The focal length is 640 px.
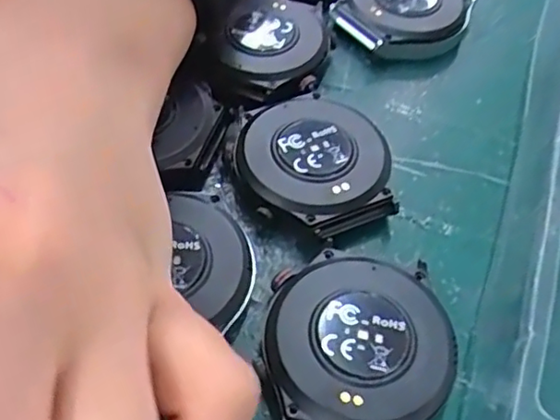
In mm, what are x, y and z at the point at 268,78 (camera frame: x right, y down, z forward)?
(-4, -41, 200)

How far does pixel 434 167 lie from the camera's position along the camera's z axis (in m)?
0.189

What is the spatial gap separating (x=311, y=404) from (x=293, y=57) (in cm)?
11.3

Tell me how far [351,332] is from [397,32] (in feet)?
0.384

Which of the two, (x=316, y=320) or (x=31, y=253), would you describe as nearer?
(x=31, y=253)

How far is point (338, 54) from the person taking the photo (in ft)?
0.711

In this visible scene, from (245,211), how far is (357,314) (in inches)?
1.80

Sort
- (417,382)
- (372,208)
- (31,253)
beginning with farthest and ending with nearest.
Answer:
(372,208)
(417,382)
(31,253)

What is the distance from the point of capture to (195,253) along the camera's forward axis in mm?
156

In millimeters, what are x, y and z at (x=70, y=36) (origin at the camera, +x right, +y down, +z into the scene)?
(-47, -39, 142)

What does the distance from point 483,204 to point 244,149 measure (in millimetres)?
70

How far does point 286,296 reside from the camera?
152 mm

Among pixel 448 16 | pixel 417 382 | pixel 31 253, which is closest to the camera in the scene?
pixel 31 253

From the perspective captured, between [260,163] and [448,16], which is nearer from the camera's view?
[260,163]

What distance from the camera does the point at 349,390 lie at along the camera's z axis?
138mm

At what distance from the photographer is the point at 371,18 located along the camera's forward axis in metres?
0.220

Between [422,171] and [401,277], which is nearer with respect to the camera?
[401,277]

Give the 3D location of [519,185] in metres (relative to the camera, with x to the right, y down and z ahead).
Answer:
(0.065, -0.007, 0.176)

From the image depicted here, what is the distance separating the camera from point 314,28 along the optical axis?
21.5 centimetres

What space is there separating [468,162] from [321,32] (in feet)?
0.217

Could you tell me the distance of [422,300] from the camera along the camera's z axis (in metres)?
0.151

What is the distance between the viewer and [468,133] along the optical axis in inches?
8.05

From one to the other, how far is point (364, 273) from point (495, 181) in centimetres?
5.9
